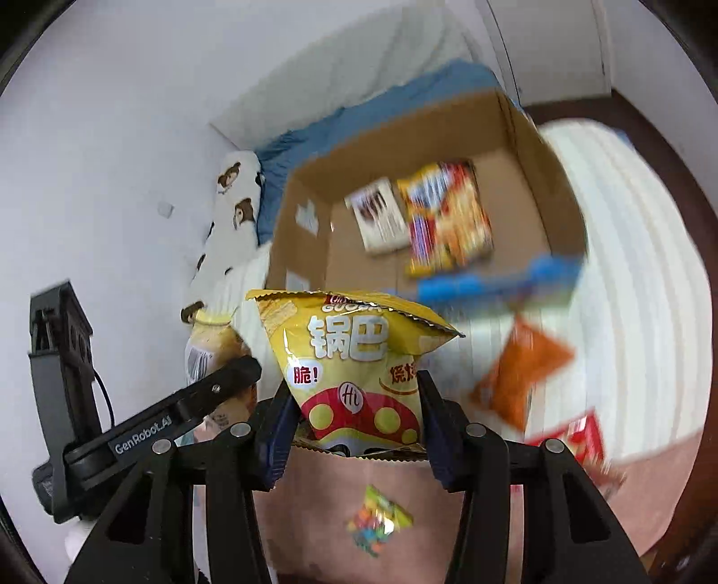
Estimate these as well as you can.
(1) From where the camera sits, does the yellow crisp bag at (354, 364) lie nearer than the point at (241, 106)?
1) Yes
2) No
Solution: 1)
(2) Which sits further from the lens, the point at (307, 364) or the point at (319, 124)?
1) the point at (319, 124)
2) the point at (307, 364)
Solution: 1)
(3) Which of the point at (304, 136) and the point at (425, 88) is at the front, depth-wise?
1) the point at (425, 88)
2) the point at (304, 136)
Solution: 1)
(4) The point at (293, 158) vs the point at (365, 484): is the first one nearer the camera?
1) No
2) Yes
Solution: 1)
